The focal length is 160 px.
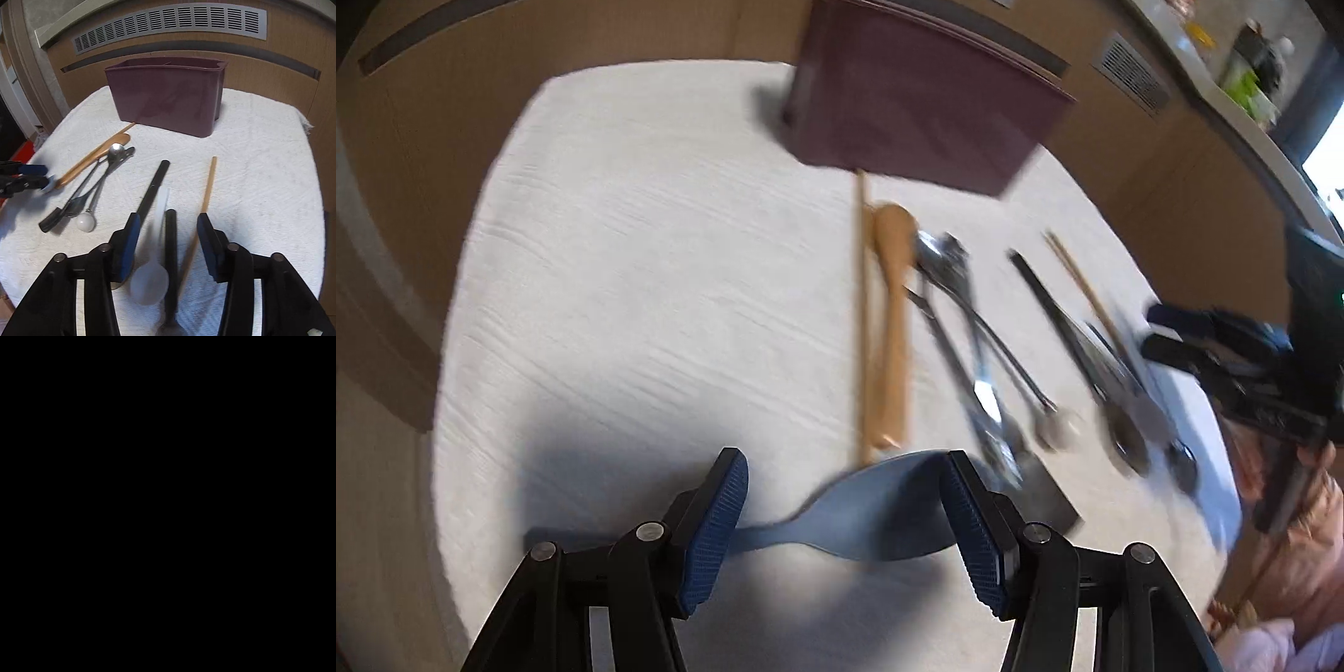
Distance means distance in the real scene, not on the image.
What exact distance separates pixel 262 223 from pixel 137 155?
18.5 cm

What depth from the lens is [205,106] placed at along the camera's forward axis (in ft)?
0.63

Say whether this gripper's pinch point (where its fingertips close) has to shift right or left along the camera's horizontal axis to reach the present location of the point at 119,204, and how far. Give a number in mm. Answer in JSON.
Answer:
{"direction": "left", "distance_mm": 59}

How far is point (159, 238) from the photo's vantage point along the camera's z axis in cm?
14.8

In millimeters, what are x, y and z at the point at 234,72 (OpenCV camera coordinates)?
(160, -231, 309)

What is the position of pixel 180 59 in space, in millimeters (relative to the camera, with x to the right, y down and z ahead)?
(21, -179, 219)

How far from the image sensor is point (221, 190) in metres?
0.17

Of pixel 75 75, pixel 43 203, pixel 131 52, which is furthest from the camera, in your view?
pixel 75 75

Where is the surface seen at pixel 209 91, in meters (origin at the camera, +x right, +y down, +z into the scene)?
(0.051, -0.095, 0.176)

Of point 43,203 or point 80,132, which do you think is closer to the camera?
point 43,203

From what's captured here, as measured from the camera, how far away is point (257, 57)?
0.847 ft

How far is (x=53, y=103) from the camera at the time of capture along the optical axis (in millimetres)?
551

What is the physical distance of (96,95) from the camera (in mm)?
400

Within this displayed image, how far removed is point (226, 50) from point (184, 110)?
0.784ft

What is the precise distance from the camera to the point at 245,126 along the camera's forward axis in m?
0.24

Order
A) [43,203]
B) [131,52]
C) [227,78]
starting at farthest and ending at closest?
[131,52]
[227,78]
[43,203]

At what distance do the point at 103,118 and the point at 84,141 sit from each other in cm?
7.2

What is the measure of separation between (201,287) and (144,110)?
9.81 inches

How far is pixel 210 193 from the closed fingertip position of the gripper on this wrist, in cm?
6.7

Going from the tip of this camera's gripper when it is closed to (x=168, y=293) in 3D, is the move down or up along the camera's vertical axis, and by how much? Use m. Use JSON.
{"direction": "down", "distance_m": 0.067}

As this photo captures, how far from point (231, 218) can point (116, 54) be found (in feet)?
1.70

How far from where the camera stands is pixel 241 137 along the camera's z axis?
8.88 inches

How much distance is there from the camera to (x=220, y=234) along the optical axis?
83 millimetres

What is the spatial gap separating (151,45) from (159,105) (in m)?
0.26

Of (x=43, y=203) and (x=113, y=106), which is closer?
(x=43, y=203)

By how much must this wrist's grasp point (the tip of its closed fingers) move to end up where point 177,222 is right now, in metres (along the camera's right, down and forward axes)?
(0.008, 0.013, 0.029)

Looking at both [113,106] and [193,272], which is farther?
[113,106]
